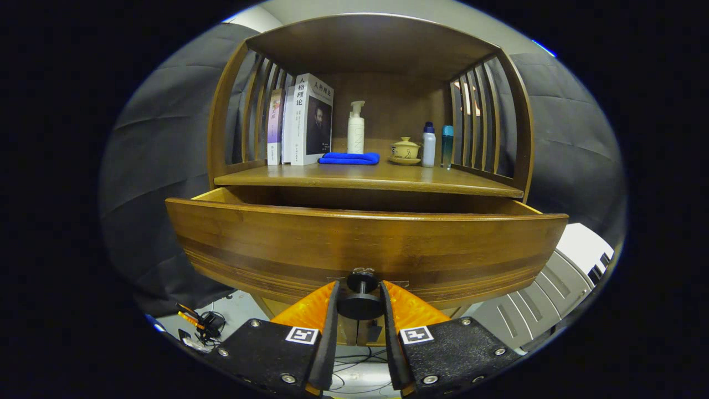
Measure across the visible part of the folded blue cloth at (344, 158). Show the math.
True size ≈ 14.4 cm
Opposite edges: (319, 158), (379, 158)
Size in pixels = 379 - 319 = 60 px
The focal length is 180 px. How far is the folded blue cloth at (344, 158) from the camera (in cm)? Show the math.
Distance = focal length × true size / size in pixels = 180 × 14.4 / 60 = 43.2 cm
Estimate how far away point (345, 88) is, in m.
0.47
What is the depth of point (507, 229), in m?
0.11
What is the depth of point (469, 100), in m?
0.33
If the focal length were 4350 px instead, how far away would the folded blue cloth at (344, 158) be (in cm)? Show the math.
Distance = focal length × true size / size in pixels = 4350 × 14.4 / 60 = 1044.0 cm
